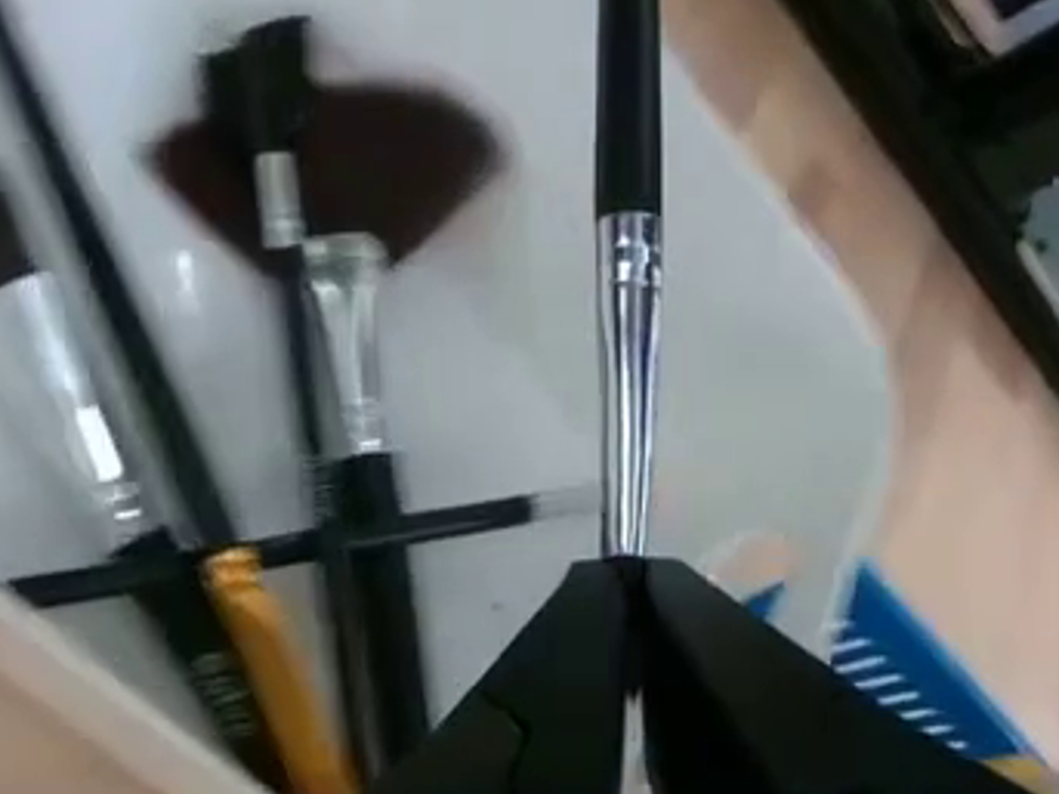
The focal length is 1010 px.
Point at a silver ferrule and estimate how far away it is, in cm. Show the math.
Location: (631, 230)
Endpoints: (629, 214), (629, 554)
Span in pixels = 554 − 214 = 340 px
Actual span ≈ 3.7 cm
Distance = focal length × actual span / span in pixels = 1010 × 3.7 / 340 = 11.0 cm
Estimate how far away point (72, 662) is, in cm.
16.1
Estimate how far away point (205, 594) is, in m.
0.173
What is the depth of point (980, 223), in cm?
40.0
